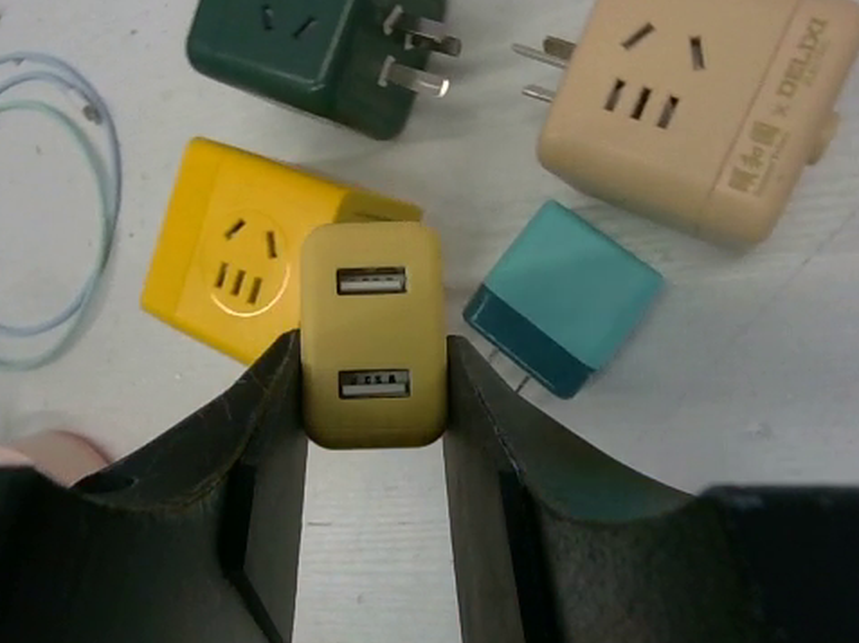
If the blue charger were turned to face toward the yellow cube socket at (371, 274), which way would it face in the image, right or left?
left

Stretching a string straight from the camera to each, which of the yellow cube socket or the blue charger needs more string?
the blue charger

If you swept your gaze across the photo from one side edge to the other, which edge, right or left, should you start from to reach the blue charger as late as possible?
left

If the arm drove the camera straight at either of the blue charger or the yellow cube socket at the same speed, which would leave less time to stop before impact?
the yellow cube socket

